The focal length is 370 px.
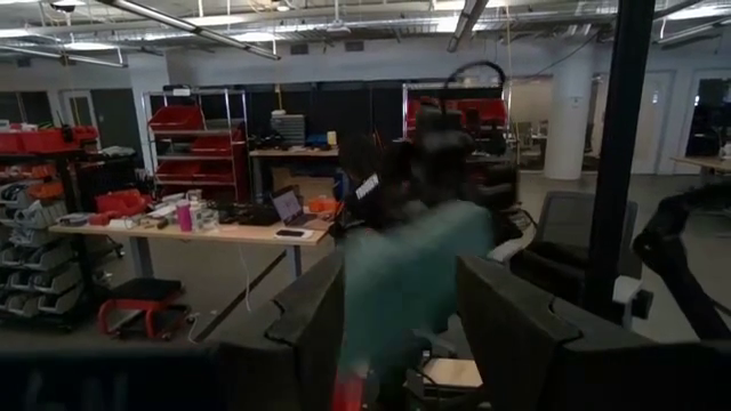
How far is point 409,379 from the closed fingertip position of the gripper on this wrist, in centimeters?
78.8

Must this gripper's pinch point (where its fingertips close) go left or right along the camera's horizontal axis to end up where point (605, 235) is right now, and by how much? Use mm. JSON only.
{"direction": "right", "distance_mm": 388}

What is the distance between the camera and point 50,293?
8.051 ft

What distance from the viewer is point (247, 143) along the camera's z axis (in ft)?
15.014

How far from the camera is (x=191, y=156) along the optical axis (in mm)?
4472

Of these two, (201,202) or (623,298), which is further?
(201,202)

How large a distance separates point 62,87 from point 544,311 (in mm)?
6567

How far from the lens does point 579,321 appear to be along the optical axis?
0.064 meters

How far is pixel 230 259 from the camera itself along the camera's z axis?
12.068 feet

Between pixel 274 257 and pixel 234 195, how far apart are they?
126.1cm

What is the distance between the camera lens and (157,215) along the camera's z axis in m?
2.249

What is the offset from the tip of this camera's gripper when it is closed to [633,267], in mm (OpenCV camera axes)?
(1282, 266, 1671)

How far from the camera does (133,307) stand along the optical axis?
2370 millimetres

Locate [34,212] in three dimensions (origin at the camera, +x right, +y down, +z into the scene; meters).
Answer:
(-1.975, 0.022, 2.170)

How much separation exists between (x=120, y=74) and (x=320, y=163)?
3023mm

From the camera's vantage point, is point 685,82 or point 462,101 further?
point 685,82

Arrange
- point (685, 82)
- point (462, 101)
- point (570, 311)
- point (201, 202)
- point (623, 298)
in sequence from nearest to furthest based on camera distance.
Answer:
point (570, 311) < point (623, 298) < point (201, 202) < point (462, 101) < point (685, 82)

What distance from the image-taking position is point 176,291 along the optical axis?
246.2 cm

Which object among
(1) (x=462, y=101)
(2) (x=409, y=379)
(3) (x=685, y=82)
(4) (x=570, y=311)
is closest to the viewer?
(4) (x=570, y=311)

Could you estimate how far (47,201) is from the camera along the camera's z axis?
220.8 cm

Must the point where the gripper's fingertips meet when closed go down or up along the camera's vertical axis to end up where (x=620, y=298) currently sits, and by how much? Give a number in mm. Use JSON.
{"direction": "down", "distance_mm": 365}

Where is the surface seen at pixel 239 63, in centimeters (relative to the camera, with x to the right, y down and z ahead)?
(-173.7, -197.4, 497.8)

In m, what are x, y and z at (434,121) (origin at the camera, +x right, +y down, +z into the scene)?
(0.091, -0.120, 0.505)

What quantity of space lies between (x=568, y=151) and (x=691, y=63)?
6.408 ft

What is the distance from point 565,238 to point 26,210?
3122 millimetres

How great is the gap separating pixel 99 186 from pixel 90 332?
38.87 inches
